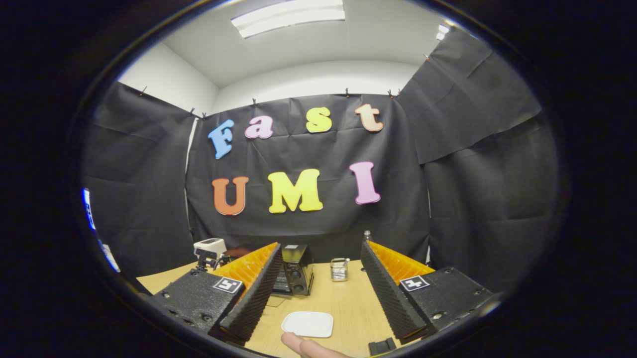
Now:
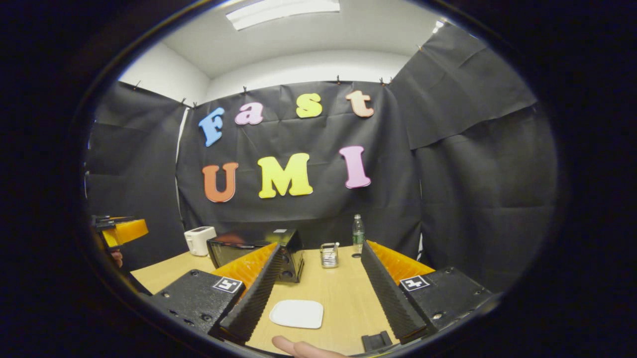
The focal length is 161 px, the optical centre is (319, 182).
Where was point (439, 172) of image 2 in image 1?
[447, 187]
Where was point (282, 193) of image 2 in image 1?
[293, 208]
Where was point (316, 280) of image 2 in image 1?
[326, 293]
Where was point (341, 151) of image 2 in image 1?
[351, 167]
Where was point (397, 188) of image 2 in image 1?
[406, 202]
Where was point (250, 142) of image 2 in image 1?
[260, 156]
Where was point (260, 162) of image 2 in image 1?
[270, 177]
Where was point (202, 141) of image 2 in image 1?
[212, 154]
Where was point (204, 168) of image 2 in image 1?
[214, 181]
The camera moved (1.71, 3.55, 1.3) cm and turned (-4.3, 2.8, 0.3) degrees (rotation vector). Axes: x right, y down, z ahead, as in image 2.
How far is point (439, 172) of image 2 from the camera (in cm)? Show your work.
Same point in image 1: (447, 187)
Lens distortion: too large to triangulate
Depth by eye ≈ 72.3 cm
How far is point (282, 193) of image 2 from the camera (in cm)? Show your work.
Same point in image 1: (293, 208)
Lens distortion: small
Corrected for the turn = (293, 208) rotated by (4.3, -2.8, -0.3) degrees = (285, 196)
Shift in x = 285 - 282 = 3 px, too small to triangulate
Depth by eye ≈ 102.2 cm
